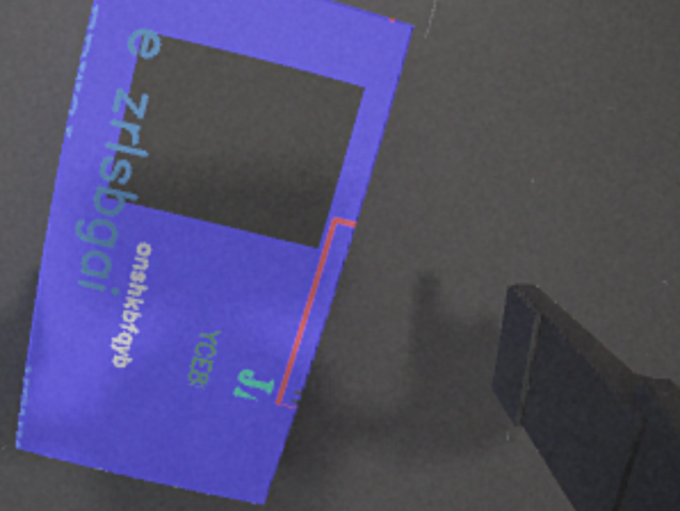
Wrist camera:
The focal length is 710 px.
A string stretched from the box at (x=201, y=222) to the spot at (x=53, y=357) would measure 2.4 inches.
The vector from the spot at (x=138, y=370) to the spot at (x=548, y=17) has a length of 6.6 inches.
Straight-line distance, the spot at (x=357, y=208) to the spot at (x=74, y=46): 3.7 inches.
